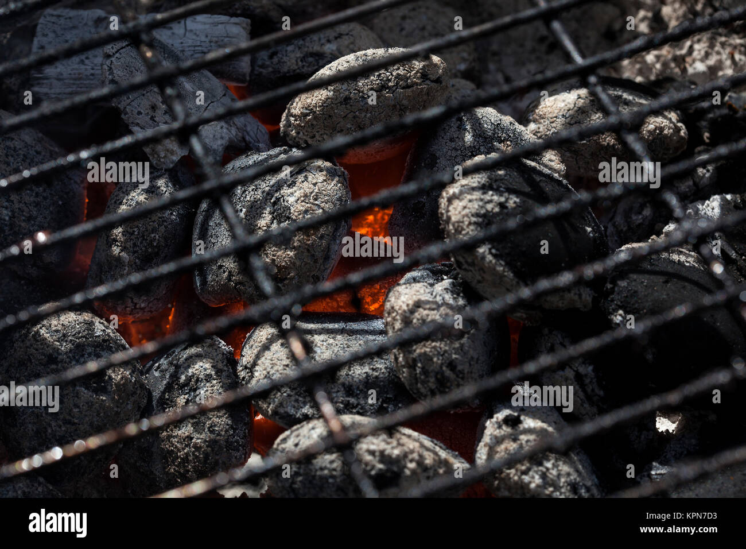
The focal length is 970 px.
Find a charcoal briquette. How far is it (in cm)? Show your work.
Pixel: (373, 459)
Edge pixels: (272, 459), (462, 459)
Apparent size = 462 − 272 = 190 px
Actual size ≈ 6.0 cm
Distance = focal length × actual size ÷ apparent size = 970 × 6.0 ÷ 190 = 30.6 cm
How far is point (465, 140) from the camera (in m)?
0.387
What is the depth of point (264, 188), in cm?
38.1
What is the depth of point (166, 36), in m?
0.428
